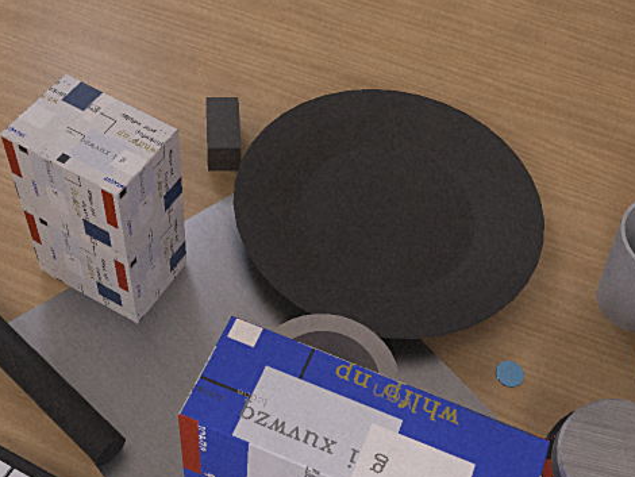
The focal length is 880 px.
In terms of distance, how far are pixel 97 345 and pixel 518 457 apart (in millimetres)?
356

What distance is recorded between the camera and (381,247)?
2.370ft

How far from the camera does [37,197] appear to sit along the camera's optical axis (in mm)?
599

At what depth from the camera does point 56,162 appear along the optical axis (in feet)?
1.807

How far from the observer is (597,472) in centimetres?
49.2

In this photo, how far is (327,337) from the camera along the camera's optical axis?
2.065ft

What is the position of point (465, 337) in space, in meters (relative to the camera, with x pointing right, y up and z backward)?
(0.115, -0.077, -0.685)

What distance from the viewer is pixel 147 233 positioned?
1.993 ft

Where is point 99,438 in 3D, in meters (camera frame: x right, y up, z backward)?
(-0.144, -0.132, -0.587)

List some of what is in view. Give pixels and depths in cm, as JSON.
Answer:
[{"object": "box", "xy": [100, 195], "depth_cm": 55.1}]

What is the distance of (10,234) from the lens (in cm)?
70.5

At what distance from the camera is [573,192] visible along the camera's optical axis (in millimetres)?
780
